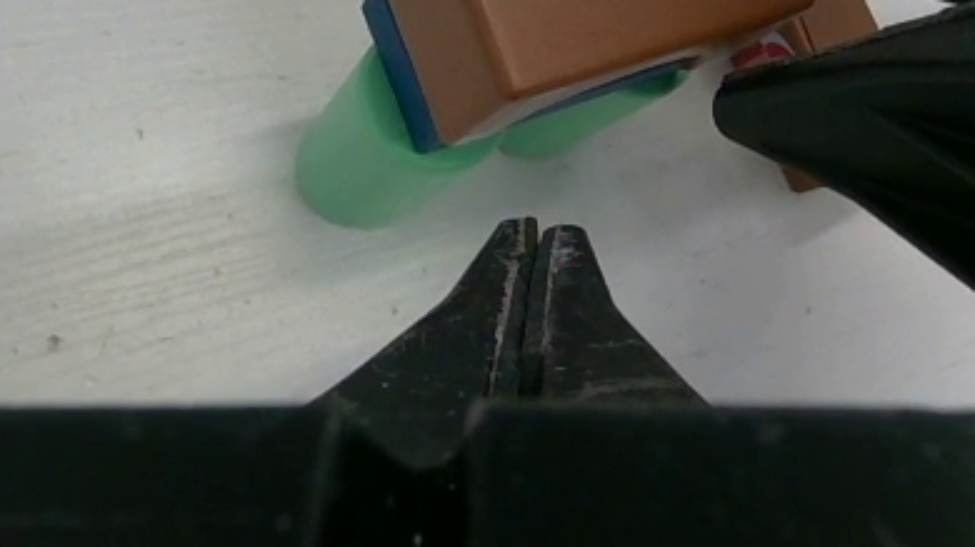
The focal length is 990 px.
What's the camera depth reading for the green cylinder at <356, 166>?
190 mm

